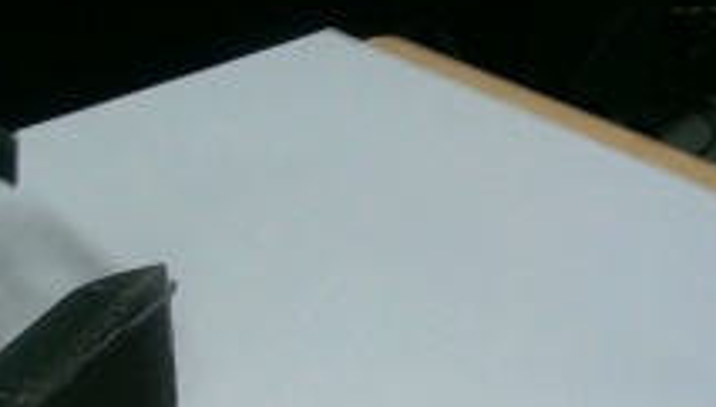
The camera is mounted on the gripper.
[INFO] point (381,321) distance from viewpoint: 16 inches
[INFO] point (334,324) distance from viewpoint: 16 inches
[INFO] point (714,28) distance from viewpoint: 73 inches
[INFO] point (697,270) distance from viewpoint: 17 inches
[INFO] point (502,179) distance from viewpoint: 20 inches
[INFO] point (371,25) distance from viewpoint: 65 inches
